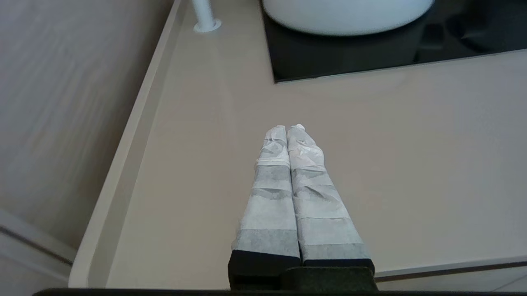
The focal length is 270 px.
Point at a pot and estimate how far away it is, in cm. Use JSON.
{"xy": [346, 17], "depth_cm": 41.8}
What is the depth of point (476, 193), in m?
0.255
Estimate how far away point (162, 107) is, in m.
0.386
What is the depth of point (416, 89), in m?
0.356
